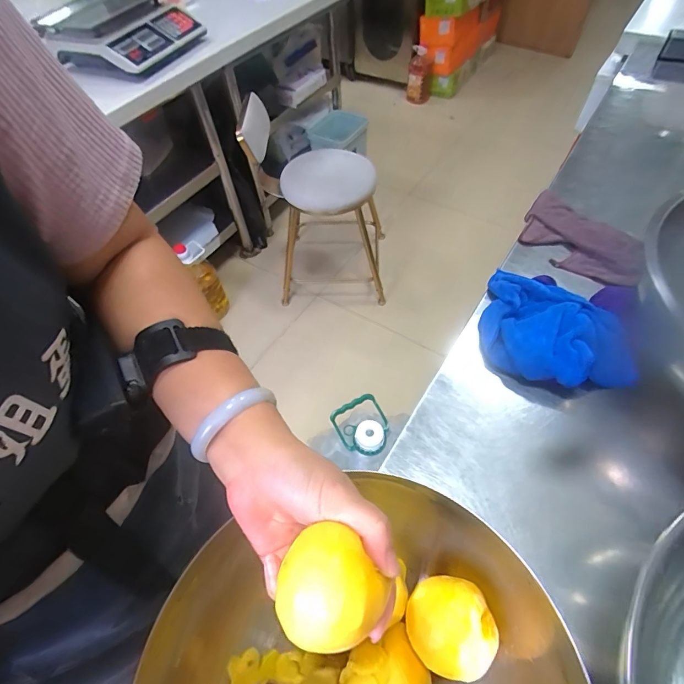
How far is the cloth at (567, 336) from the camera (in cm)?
50.5
